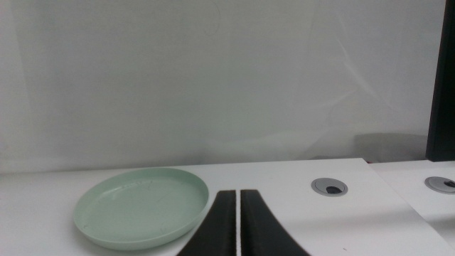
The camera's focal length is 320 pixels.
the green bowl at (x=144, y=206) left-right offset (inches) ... left: 5
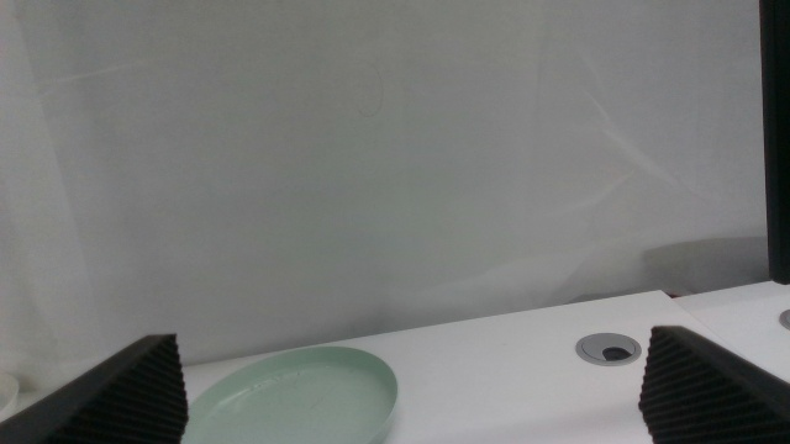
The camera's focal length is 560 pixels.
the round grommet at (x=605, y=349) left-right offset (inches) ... right: 7
